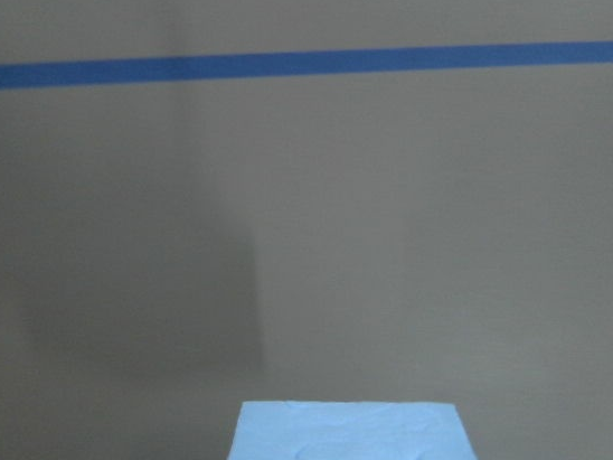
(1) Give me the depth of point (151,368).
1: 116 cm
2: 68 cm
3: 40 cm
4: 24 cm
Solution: 4: 24 cm
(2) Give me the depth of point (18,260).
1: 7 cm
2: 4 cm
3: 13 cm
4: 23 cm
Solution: 4: 23 cm
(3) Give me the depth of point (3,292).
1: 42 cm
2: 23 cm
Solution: 2: 23 cm
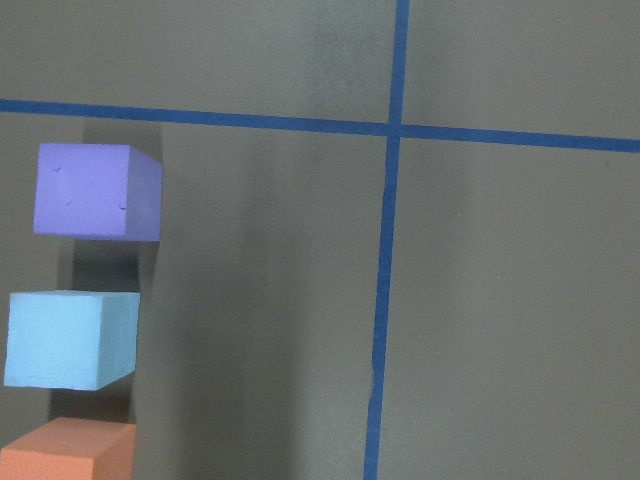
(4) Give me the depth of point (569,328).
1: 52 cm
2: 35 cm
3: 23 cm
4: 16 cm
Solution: 2: 35 cm
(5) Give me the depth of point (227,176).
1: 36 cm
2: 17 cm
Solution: 1: 36 cm
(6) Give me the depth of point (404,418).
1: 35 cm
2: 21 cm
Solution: 1: 35 cm
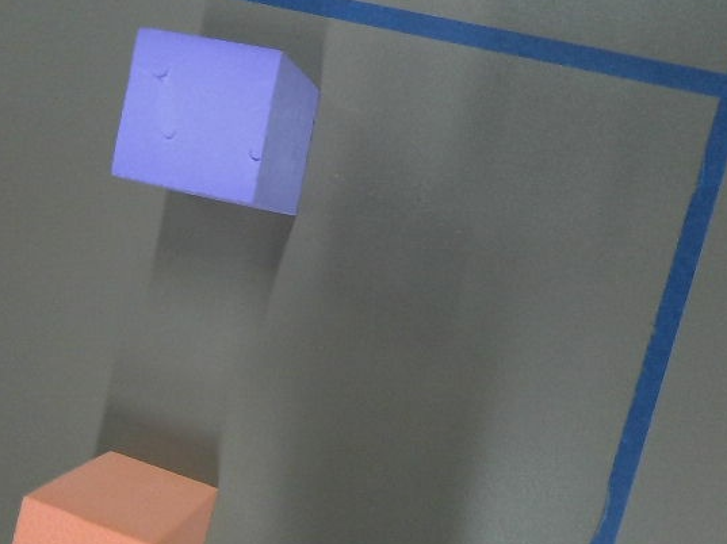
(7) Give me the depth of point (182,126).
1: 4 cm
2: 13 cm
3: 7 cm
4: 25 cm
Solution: 4: 25 cm
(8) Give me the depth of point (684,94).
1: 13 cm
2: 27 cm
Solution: 2: 27 cm
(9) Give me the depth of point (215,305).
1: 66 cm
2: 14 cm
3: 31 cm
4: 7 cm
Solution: 3: 31 cm
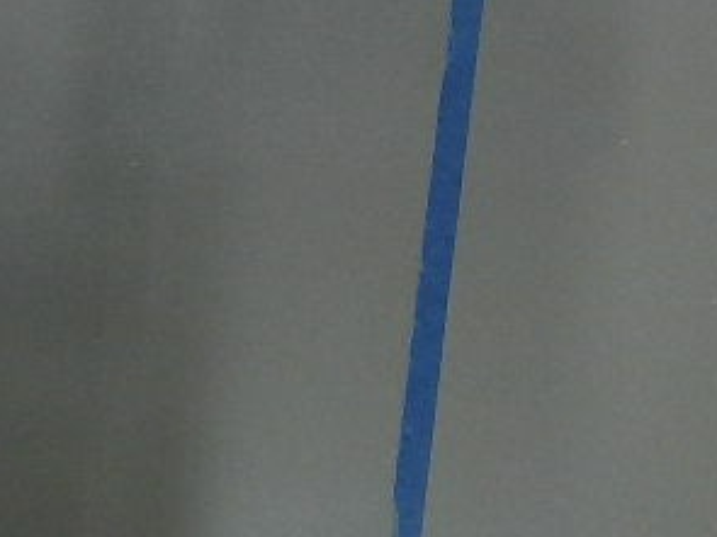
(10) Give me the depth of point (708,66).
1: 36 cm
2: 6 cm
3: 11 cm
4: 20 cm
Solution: 1: 36 cm
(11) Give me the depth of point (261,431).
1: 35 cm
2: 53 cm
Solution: 1: 35 cm
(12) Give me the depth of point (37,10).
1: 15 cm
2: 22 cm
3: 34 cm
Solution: 3: 34 cm
